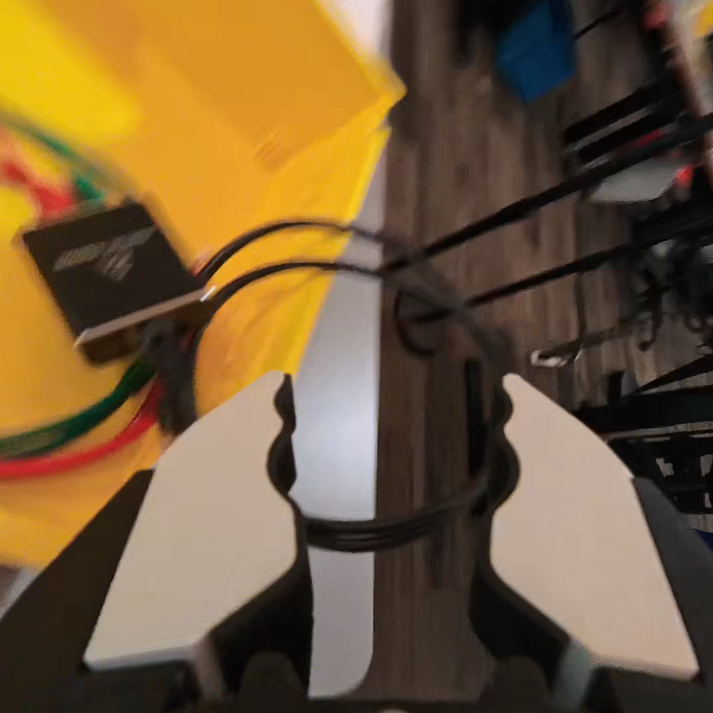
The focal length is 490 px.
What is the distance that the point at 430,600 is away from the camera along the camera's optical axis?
1.405 metres

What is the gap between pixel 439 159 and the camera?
1904 mm

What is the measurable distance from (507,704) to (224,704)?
3.1 cm

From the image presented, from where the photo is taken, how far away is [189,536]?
0.078 meters

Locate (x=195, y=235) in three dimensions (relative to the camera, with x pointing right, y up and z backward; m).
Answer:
(-0.095, 0.070, -0.312)

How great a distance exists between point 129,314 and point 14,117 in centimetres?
12.0

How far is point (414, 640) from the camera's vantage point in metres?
1.327

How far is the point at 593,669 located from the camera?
5.6 cm

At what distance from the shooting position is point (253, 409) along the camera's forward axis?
0.364 feet

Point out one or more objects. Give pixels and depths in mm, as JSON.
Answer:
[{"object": "yellow bin", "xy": [204, 13], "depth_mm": 296}, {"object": "small black switch", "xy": [110, 276], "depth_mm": 199}]

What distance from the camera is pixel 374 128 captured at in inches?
11.85

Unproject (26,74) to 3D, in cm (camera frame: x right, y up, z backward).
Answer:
(-15.9, 13.4, -26.7)

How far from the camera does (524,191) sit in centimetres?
237.5

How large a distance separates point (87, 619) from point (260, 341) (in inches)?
7.03
